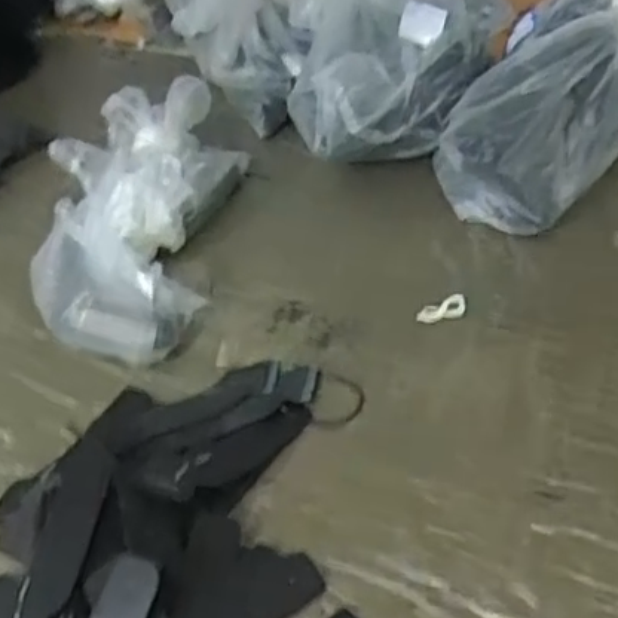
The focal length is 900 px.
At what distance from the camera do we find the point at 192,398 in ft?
1.957

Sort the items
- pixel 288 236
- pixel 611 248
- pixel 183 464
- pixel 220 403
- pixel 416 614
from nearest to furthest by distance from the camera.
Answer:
pixel 416 614 < pixel 183 464 < pixel 220 403 < pixel 611 248 < pixel 288 236

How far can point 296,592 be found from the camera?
47.3cm

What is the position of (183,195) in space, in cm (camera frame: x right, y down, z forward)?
(-9.6, -8.8, 69.1)

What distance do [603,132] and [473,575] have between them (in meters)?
0.366

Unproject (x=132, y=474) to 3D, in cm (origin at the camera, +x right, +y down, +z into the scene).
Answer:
(-9.8, 9.2, 52.1)

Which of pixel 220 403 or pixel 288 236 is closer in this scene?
pixel 220 403

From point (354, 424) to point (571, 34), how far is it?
36.0 cm

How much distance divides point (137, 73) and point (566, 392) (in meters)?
0.627

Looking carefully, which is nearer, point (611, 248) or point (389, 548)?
point (389, 548)

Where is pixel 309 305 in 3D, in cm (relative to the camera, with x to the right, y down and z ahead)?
(0.1, -0.3, 66.1)

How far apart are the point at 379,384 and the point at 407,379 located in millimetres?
19

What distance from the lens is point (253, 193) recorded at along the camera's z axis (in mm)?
783

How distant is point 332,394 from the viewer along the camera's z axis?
0.581 metres

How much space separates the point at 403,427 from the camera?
1.813ft

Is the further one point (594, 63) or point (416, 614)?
point (594, 63)

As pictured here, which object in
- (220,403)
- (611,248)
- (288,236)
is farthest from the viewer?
(288,236)

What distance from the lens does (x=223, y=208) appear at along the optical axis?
0.758 metres

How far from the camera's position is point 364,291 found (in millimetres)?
690

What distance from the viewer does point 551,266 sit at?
637mm

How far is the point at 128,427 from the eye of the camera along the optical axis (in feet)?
1.872

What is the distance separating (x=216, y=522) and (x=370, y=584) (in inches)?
3.57

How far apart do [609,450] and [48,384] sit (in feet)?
1.233
